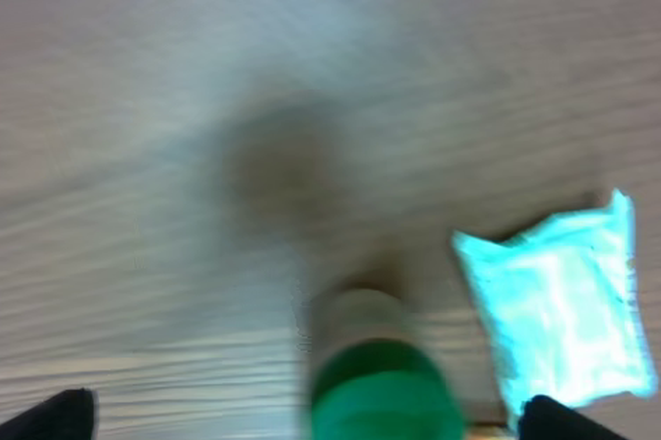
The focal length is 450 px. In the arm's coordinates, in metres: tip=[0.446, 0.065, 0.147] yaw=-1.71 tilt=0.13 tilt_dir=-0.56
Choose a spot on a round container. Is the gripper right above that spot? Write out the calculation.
Round container: pixel (385, 411)
Spot straight below the gripper: (293, 228)
Gap right in the image ≈ 0.028 m
Gap up in the image ≈ -0.035 m
Image right, in the arm's axes = (cos(yaw), sin(yaw)) = (cos(-1.71), sin(-1.71)) = (-0.139, -0.990)
Image up, in the arm's axes = (-sin(yaw), cos(yaw)) = (0.990, -0.139)
Move = gap right × image right + gap up × image up = 0.028 × (-0.139, -0.990) + (-0.035) × (0.990, -0.139) = (-0.039, -0.023) m
Target = tip + move = (0.446, 0.065) + (-0.039, -0.023) = (0.407, 0.042) m
Length of the move = √((-0.039)² + (-0.023)²) = 0.045 m
Lined up (within 0.02 m)? 0.045 ≥ 0.02, so no
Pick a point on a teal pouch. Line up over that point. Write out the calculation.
Teal pouch: pixel (552, 280)
Spot straight below the gripper: (293, 228)
Gap right in the image ≈ 0.131 m
Gap up in the image ≈ -0.021 m
Image right, in the arm's axes = (cos(yaw), sin(yaw)) = (cos(-1.71), sin(-1.71)) = (-0.139, -0.990)
Image up, in the arm's axes = (-sin(yaw), cos(yaw)) = (0.990, -0.139)
Move = gap right × image right + gap up × image up = 0.131 × (-0.139, -0.990) + (-0.021) × (0.990, -0.139) = (-0.039, -0.127) m
Target = tip + move = (0.446, 0.065) + (-0.039, -0.127) = (0.407, -0.062) m
Length of the move = √((-0.039)² + (-0.127)²) = 0.133 m
Already lined up (within 0.02 m)? 0.133 ≥ 0.02, so no
